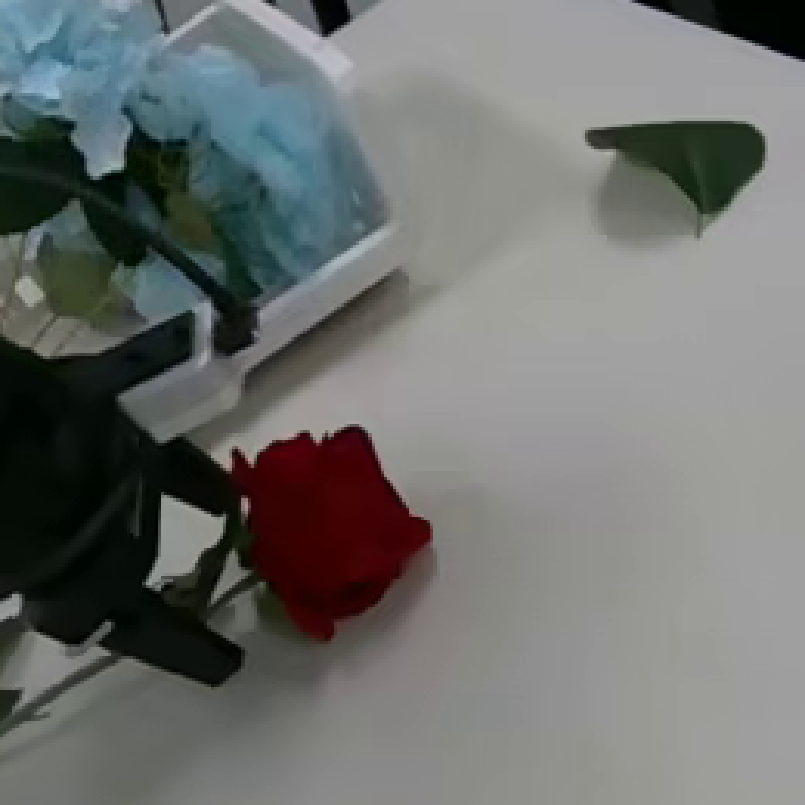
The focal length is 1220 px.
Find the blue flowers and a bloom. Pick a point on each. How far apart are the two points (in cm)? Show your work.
Blue flowers: at (128, 116), depth ≈ 65.0 cm
Bloom: at (329, 527), depth ≈ 49.5 cm
Gap across the image ≈ 24.7 cm
Depth gap = 65.0 - 49.5 = 15.5 cm
Distance = sqrt(gap across the image^2 + depth gap^2) = sqrt(24.7^2 + 15.5^2) = 29.2 cm
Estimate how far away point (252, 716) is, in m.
0.50
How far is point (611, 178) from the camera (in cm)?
64.8
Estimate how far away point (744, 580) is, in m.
0.43
